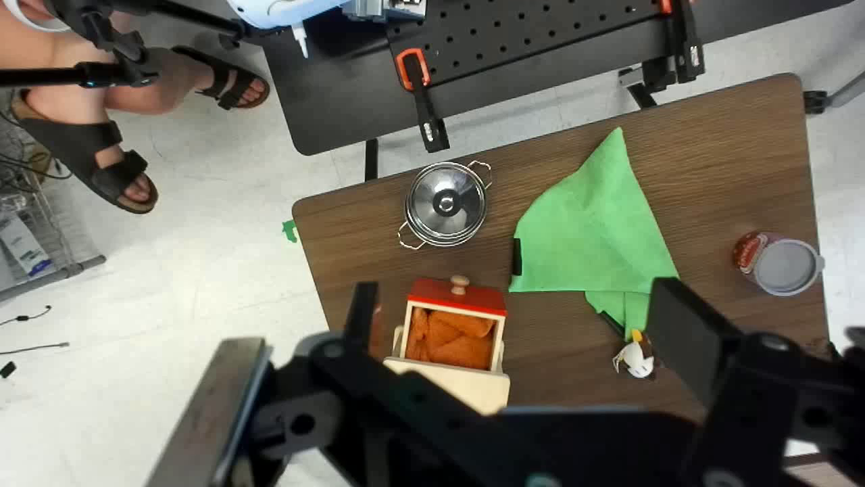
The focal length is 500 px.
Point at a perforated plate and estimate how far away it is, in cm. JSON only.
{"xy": [476, 34], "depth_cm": 56.3}
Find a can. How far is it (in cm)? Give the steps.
Location: (779, 262)
Endpoints: (759, 286), (791, 239)
Apparent size = sqrt((791 - 759)**2 + (286 - 239)**2) = 57 px
Physical size ~ 6.1 cm
Depth = focal length * physical size / apparent size = 500 * 6.1 / 57 = 53.5 cm
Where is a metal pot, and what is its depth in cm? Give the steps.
Location: (446, 198)
Endpoints: (438, 246), (451, 162)
Apparent size = sqrt((451 - 438)**2 + (246 - 162)**2) = 85 px
Physical size ~ 10.6 cm
Depth = focal length * physical size / apparent size = 500 * 10.6 / 85 = 62.4 cm
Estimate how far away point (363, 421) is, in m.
0.094
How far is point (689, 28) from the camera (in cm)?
53.1
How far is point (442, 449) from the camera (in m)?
0.077
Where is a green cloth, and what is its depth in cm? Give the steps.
Location: (592, 247)
Endpoints: (541, 195), (673, 276)
Apparent size = sqrt((673 - 541)**2 + (276 - 195)**2) = 155 px
Physical size ~ 18.4 cm
Depth = focal length * physical size / apparent size = 500 * 18.4 / 155 = 59.4 cm
